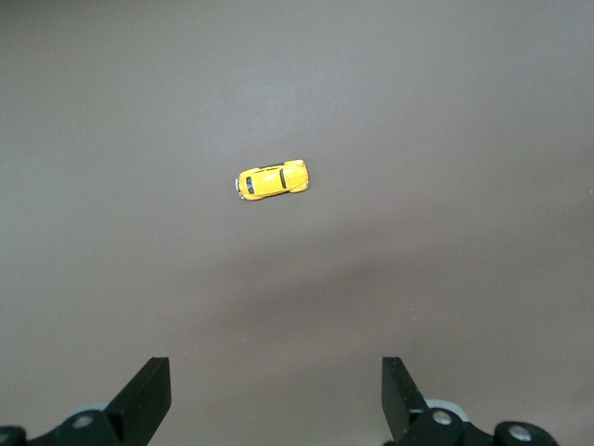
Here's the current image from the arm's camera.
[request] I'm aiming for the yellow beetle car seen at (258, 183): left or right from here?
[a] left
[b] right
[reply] a
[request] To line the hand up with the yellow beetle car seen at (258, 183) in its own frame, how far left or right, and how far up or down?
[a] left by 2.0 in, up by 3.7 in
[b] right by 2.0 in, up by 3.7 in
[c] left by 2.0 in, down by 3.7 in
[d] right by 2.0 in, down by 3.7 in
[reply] a
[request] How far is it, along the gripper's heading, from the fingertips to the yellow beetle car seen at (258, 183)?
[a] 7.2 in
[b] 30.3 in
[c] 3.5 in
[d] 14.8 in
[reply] d
